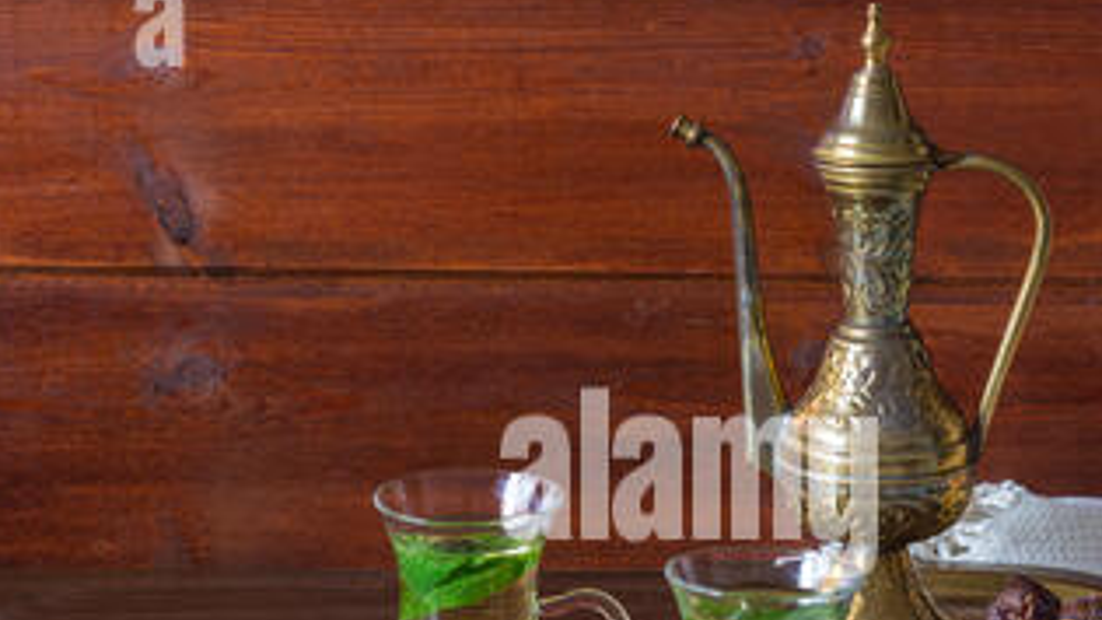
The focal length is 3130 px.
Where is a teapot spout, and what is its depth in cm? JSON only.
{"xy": [746, 299], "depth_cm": 120.3}
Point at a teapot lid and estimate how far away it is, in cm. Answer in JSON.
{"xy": [872, 120], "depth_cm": 116.2}
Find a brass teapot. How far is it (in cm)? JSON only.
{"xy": [876, 352], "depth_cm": 118.0}
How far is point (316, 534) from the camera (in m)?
1.481
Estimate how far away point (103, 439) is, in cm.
146.2
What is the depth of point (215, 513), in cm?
147.6
